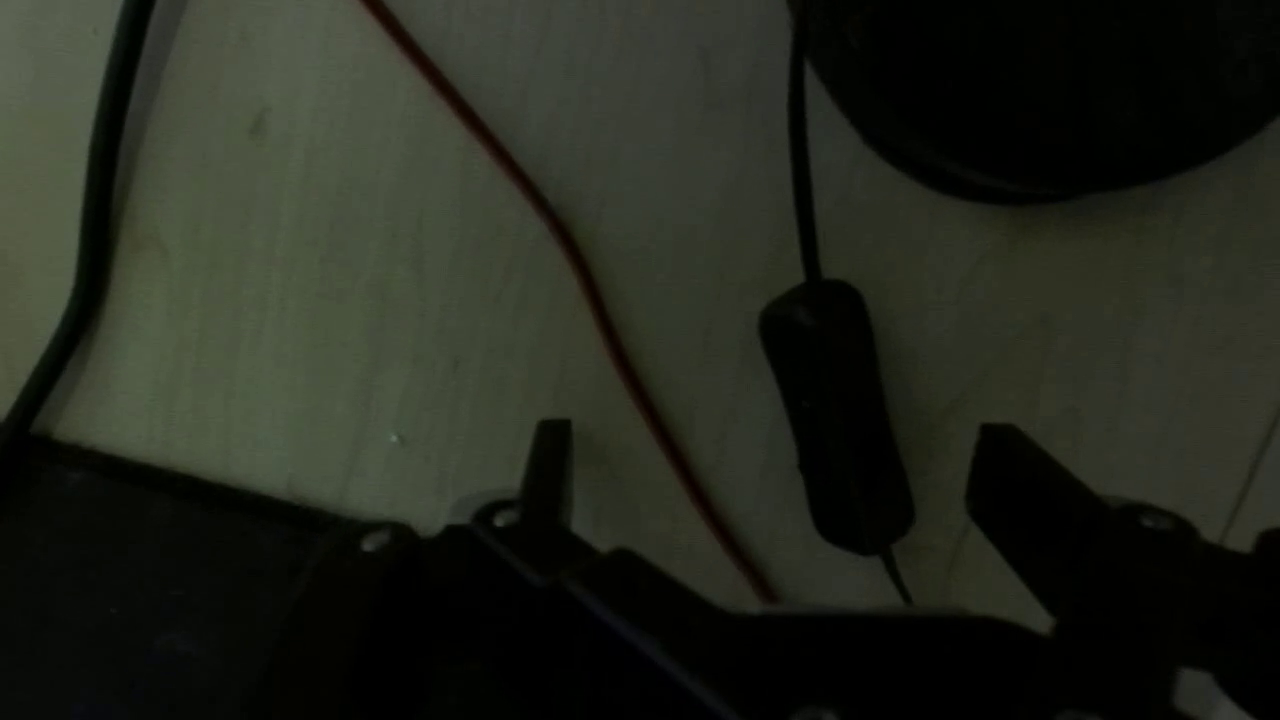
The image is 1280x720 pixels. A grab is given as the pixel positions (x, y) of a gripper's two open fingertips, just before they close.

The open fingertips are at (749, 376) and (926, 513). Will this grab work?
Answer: No

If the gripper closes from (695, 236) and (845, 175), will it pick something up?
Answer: No

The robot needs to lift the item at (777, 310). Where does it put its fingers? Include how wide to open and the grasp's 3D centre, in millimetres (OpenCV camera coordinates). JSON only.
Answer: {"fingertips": [[739, 445], [920, 385]], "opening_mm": 43, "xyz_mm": [42, 11, 162]}

